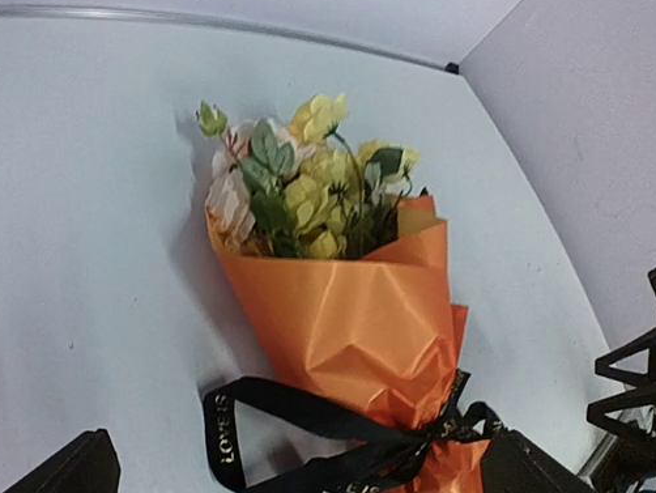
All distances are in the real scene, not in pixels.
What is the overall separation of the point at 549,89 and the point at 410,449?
72.2cm

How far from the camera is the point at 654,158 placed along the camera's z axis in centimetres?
60.6

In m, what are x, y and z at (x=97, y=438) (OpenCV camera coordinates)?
(-0.051, 0.044, 0.085)

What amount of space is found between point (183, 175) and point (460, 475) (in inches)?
13.60

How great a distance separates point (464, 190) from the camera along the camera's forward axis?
62.7 centimetres

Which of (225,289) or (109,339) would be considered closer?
(109,339)

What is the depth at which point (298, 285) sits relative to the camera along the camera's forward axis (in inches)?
11.01

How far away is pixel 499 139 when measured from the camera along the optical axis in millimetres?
789

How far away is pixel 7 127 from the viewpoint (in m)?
0.31

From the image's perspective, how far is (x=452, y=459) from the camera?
310 millimetres

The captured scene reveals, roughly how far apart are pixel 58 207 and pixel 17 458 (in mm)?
195

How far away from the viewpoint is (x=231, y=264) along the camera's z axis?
0.956ft

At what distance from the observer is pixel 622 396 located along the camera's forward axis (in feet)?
0.97

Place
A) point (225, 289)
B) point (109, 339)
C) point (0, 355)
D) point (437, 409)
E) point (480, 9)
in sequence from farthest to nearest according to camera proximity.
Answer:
point (480, 9), point (225, 289), point (437, 409), point (109, 339), point (0, 355)

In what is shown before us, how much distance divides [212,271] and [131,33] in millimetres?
305

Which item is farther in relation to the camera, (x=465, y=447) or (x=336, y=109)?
(x=336, y=109)

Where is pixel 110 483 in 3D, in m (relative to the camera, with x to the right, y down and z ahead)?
(-0.051, 0.057, 0.087)

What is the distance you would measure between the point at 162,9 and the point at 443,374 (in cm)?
53.1

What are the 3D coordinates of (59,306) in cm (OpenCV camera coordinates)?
(-19.3, 4.5, 27.9)

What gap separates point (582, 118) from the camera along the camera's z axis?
700 mm

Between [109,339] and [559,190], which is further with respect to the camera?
[559,190]

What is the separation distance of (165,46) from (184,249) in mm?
261

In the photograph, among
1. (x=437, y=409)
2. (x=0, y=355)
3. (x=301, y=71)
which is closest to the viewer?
(x=0, y=355)
